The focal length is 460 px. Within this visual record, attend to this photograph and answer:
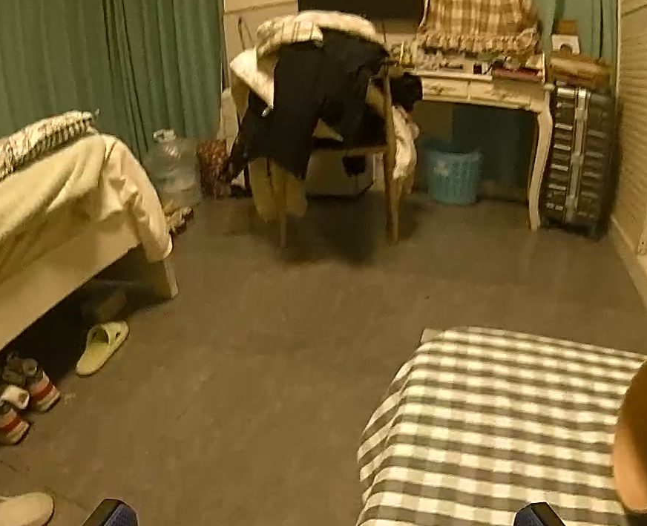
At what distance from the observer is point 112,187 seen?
4.028 feet

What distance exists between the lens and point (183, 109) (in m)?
3.02

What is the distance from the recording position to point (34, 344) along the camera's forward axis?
1246mm

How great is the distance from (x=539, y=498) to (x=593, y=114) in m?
2.05

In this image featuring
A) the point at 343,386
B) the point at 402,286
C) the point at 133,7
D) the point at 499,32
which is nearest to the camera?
the point at 343,386

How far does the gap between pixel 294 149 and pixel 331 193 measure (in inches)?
33.47

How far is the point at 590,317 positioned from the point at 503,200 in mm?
1159

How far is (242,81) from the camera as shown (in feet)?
5.32

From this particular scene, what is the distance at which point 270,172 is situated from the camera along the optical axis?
1.81 m

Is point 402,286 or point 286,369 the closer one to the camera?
point 286,369

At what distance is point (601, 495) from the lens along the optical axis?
0.659ft

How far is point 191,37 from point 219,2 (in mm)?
320

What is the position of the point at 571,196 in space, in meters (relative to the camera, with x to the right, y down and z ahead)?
(1.144, -0.372, 1.913)

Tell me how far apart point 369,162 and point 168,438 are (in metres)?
1.69

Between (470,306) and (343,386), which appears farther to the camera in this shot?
(470,306)

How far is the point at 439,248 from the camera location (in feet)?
6.02

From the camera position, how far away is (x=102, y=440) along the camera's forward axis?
0.93 meters

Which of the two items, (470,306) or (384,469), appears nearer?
(384,469)

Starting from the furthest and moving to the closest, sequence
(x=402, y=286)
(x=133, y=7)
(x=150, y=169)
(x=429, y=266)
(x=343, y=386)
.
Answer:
(x=133, y=7)
(x=150, y=169)
(x=429, y=266)
(x=402, y=286)
(x=343, y=386)

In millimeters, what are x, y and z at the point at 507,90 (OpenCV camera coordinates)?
(805, -818, 1848)

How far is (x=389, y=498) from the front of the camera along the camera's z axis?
217 mm

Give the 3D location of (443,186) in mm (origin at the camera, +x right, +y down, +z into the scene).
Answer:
(609, -414, 2300)

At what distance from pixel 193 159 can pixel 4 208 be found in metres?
1.77
